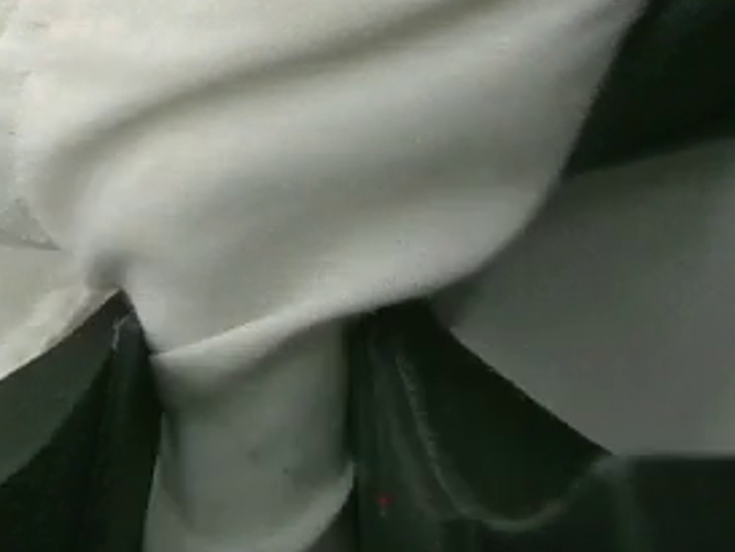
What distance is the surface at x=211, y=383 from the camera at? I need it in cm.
10.8
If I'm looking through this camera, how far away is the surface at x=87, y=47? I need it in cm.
9.8
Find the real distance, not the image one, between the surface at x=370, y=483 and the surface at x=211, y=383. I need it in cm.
1.9
